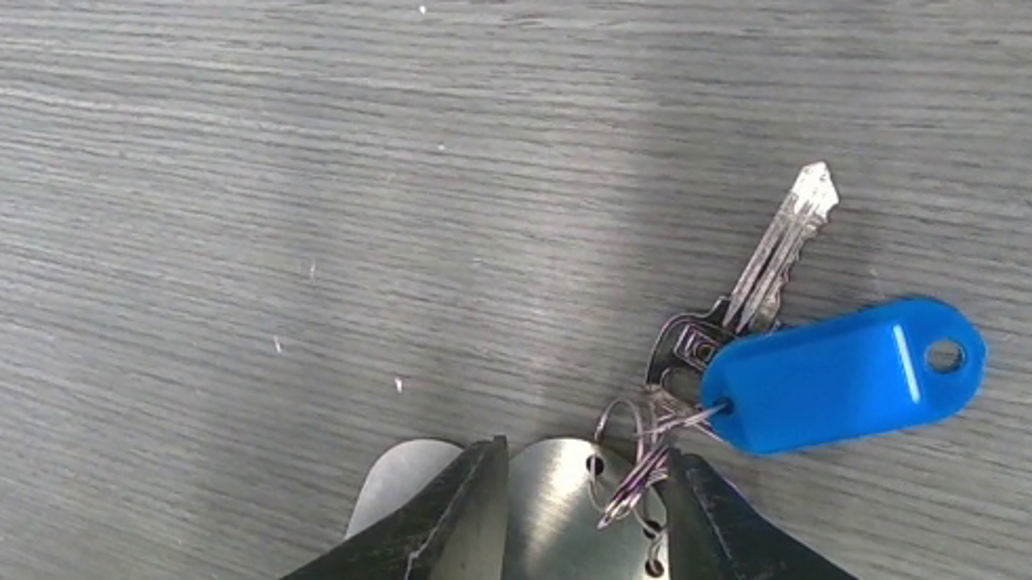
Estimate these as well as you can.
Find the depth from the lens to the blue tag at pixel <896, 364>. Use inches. 5.3 inches
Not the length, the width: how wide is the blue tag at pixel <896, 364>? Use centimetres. 2.0 centimetres
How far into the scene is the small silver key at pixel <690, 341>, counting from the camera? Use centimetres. 15.4 centimetres
